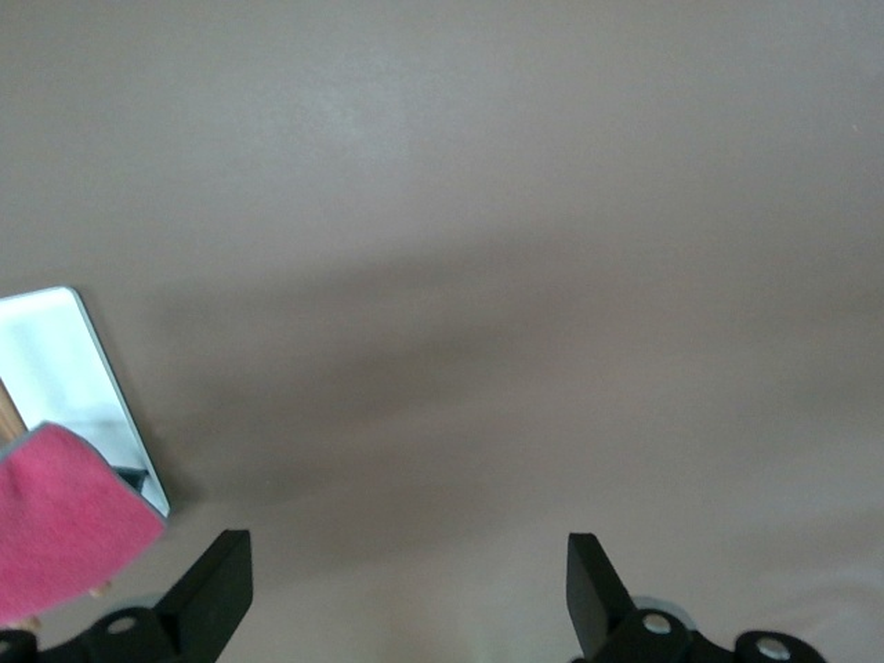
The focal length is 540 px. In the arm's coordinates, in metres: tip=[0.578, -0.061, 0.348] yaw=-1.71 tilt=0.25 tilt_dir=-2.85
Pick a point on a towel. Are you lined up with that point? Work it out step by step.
Towel: pixel (62, 518)
Going straight down, the gripper lands at: (393, 289)
Offset right in the picture ≈ -0.254 m
Offset up in the picture ≈ -0.133 m
Picture right, in the arm's axes = (cos(yaw), sin(yaw)) = (cos(-1.71), sin(-1.71)) = (-0.139, -0.990)
Picture up, in the arm's axes = (-sin(yaw), cos(yaw)) = (0.990, -0.139)
Move = offset right * picture right + offset up * picture up = -0.254 * (-0.139, -0.990) + (-0.133) * (0.990, -0.139) = (-0.096, 0.270) m
New position = tip + move = (0.578, -0.061) + (-0.096, 0.270) = (0.482, 0.209) m
Length of the move = sqrt((-0.096)^2 + 0.270^2) = 0.287 m
Lined up (within 0.02 m)? 0.287 >= 0.02, so no
